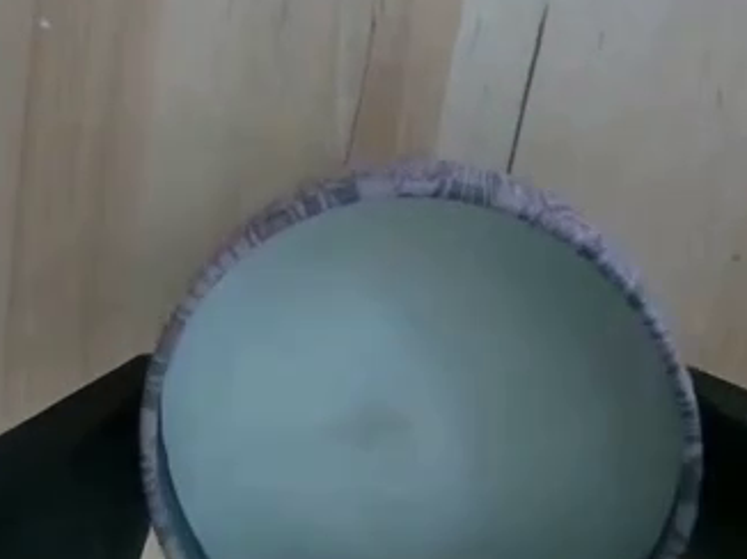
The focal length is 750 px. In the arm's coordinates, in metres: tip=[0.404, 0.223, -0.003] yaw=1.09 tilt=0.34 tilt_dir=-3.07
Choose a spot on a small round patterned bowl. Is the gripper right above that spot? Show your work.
Small round patterned bowl: at (418, 429)
Where the gripper would land: (420, 397)
Gap right in the image ≈ 0.002 m
Gap up in the image ≈ 0.001 m
Image right, in the arm's axes = (cos(yaw), sin(yaw)) = (cos(1.09), sin(1.09)) = (0.462, 0.887)
Image up, in the arm's axes = (-sin(yaw), cos(yaw)) = (-0.887, 0.462)
Move = gap right × image right + gap up × image up = 0.002 × (0.462, 0.887) + 0.001 × (-0.887, 0.462) = (0.000, 0.002) m
Goal = tip + move = (0.404, 0.223) + (0.000, 0.002) = (0.404, 0.225) m
Length of the move = √(0.000² + 0.002²) = 0.002 m
Lined up (within 0.02 m)? 0.002 < 0.02, so yes
